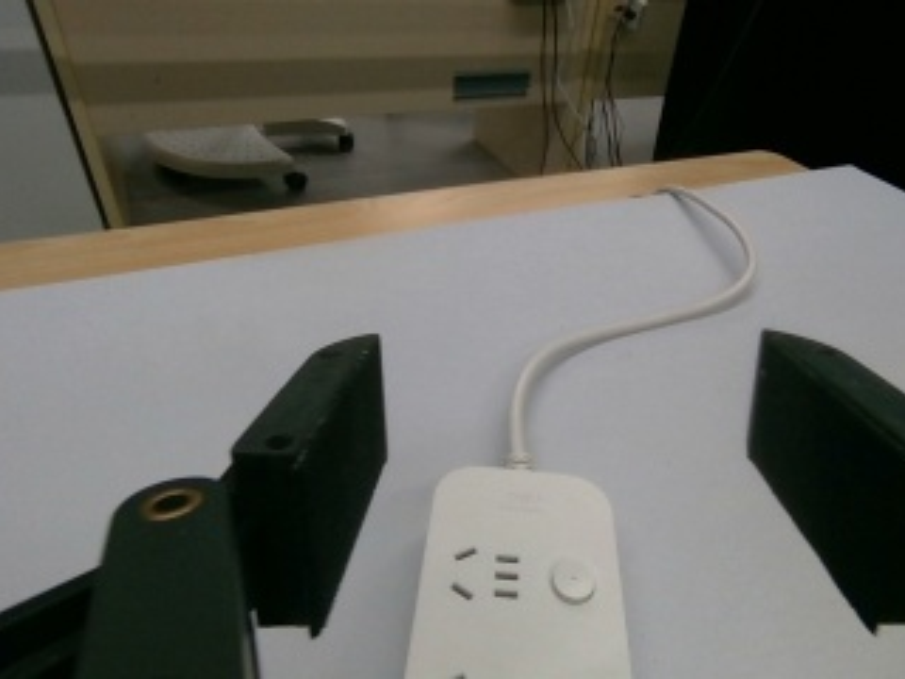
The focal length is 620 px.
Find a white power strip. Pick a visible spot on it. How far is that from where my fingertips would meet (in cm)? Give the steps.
Where the fingertips would meet: at (556, 380), depth ≈ 11.4 cm
White power strip: at (521, 598), depth ≈ 19.7 cm
Forward = object depth - fingertip depth = 19.7 - 11.4 = 8.3 cm
Right of the fingertips ≈ -0.4 cm
Down from the fingertips ≈ 7.6 cm
Distance = √(forward² + right² + down²) = √(8.3² + (-0.4)² + 7.6²) = 11.3 cm
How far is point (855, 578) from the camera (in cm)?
7.8
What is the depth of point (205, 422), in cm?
28.2
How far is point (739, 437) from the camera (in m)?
0.308
